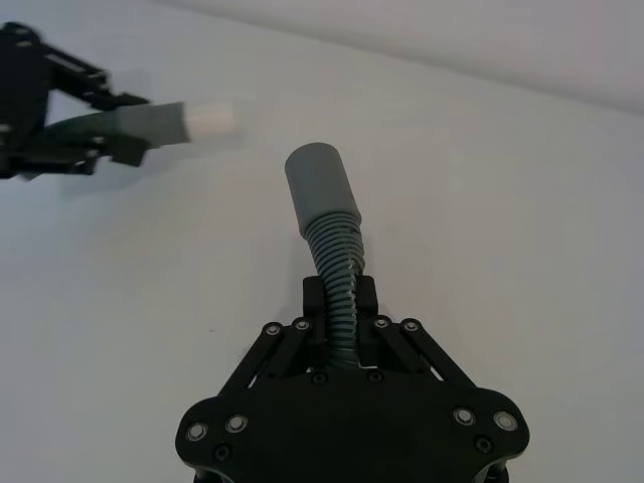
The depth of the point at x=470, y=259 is 231 millimetres.
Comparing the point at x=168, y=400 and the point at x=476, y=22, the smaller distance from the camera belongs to the point at x=168, y=400.
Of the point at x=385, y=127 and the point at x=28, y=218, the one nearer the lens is the point at x=28, y=218.
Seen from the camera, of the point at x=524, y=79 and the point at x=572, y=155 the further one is the point at x=524, y=79.
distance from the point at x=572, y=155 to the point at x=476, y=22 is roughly 133 millimetres
